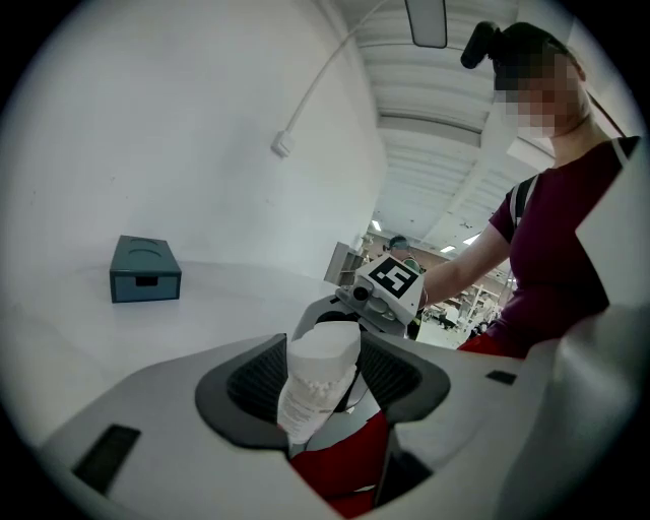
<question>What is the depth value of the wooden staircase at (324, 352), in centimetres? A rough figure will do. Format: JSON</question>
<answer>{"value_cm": null}</answer>
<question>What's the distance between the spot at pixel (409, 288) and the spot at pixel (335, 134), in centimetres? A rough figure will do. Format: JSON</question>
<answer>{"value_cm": 114}</answer>
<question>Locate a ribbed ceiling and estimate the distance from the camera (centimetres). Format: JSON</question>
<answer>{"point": [447, 153], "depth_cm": 133}</answer>
